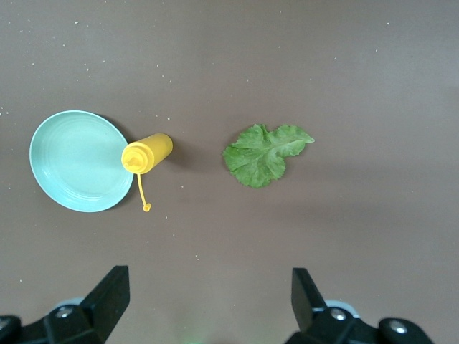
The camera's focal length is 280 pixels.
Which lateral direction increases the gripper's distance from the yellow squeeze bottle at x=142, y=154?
right
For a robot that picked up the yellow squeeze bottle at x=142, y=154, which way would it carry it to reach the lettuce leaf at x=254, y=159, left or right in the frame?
right
